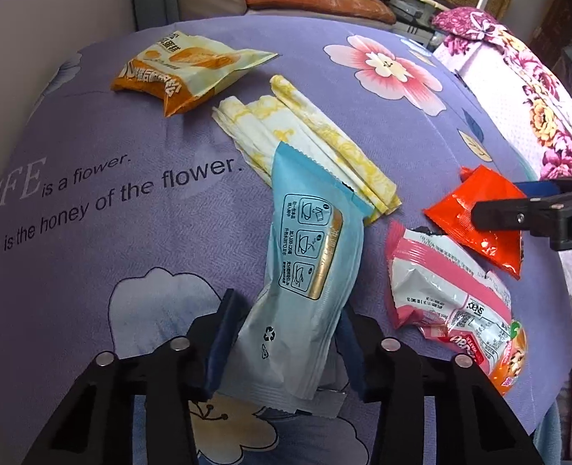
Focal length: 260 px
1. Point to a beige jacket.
Not in this picture
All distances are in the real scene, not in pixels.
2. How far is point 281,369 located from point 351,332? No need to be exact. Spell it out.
Three centimetres
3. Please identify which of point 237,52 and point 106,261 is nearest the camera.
Point 106,261
